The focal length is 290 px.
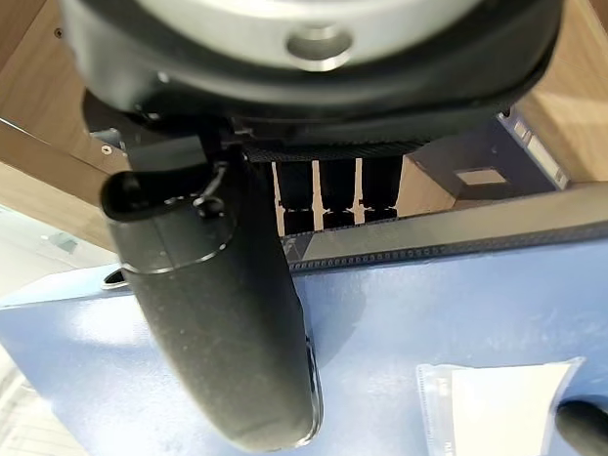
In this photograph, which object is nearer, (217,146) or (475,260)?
(217,146)

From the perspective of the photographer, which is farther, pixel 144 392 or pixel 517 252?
pixel 144 392

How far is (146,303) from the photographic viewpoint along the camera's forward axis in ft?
0.21

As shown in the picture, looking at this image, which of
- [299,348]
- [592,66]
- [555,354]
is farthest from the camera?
[592,66]

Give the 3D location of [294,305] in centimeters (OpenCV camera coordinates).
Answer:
(-0.3, 2.2, 8.5)

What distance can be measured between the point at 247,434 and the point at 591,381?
143 millimetres

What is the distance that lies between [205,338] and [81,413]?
0.14 m

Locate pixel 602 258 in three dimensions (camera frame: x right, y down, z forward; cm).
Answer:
(8.8, 0.9, 8.6)

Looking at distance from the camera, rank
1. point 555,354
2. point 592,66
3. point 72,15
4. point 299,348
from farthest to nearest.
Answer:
point 592,66 → point 555,354 → point 299,348 → point 72,15

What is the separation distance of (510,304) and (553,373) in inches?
2.23

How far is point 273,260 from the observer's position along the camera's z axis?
7.4 cm

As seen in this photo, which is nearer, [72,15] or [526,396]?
[72,15]

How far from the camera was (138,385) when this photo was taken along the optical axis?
134mm

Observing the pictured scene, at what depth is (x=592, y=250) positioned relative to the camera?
0.09 meters

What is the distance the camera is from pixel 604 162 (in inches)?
17.30

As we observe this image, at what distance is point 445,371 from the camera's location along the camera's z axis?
0.12m

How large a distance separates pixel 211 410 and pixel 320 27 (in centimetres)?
9.4

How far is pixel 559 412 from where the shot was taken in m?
0.13

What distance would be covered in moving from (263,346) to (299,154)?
2.02 inches

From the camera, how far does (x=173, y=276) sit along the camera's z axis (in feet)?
0.20

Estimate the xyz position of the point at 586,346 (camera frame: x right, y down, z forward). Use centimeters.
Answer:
(10.5, 4.4, 10.7)

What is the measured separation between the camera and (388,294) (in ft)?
0.32

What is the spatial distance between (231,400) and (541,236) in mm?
102
